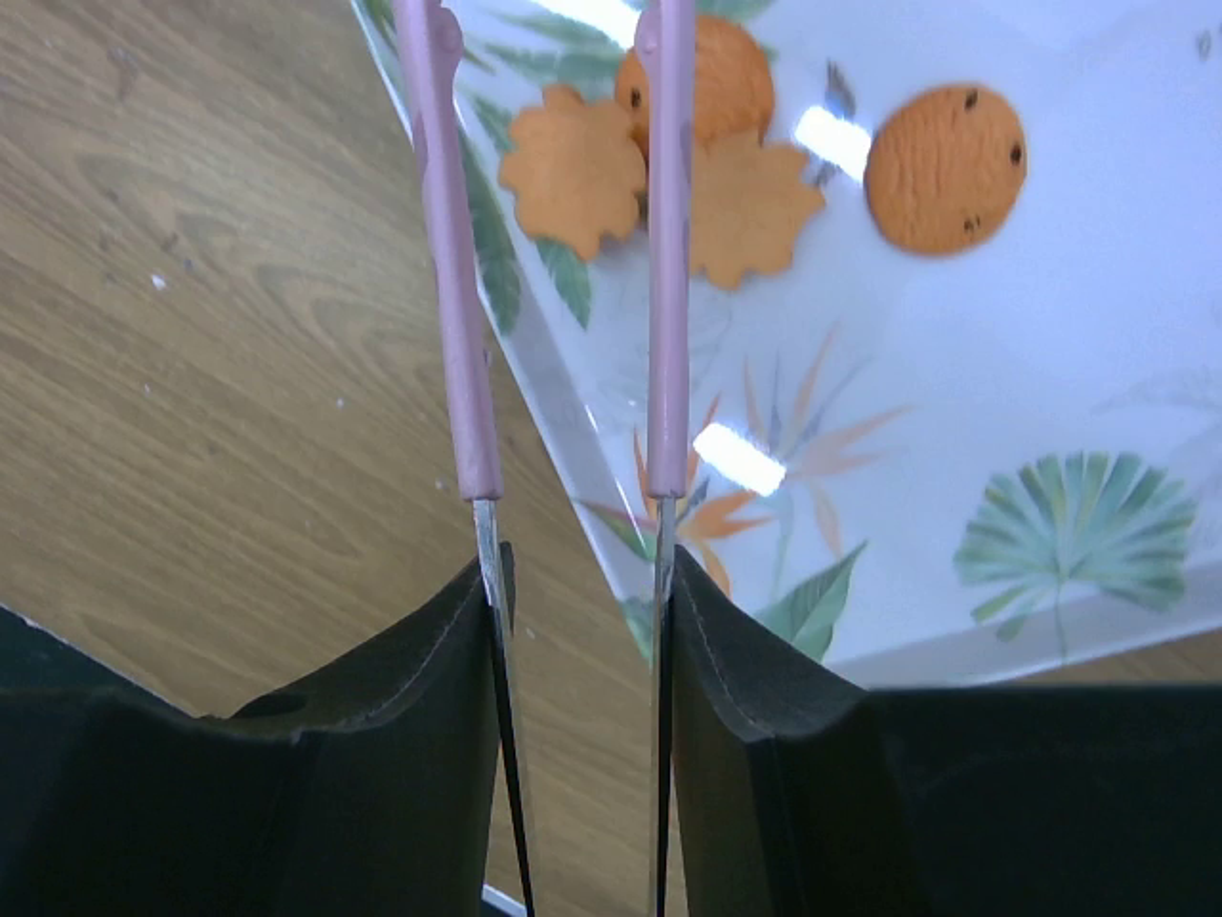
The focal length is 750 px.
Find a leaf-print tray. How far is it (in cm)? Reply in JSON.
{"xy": [957, 457], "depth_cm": 23.2}
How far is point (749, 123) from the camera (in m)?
0.201
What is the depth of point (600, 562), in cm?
24.2
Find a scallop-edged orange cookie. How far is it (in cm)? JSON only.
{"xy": [575, 176], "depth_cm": 20.5}
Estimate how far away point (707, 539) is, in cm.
25.2
